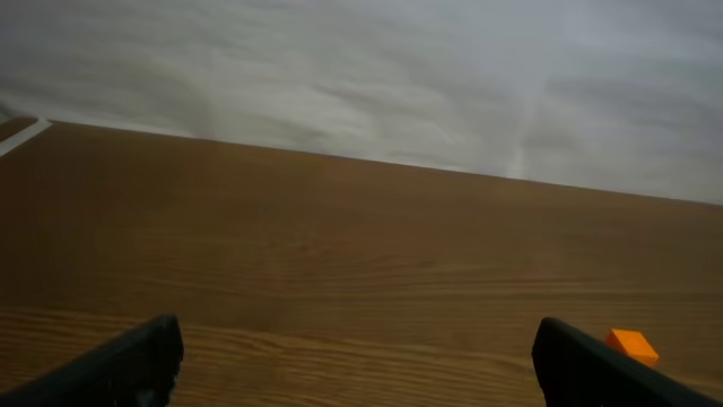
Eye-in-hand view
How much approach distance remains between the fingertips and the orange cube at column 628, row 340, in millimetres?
167 mm.
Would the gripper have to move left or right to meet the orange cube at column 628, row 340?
Right.
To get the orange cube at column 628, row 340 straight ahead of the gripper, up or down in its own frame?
Down.
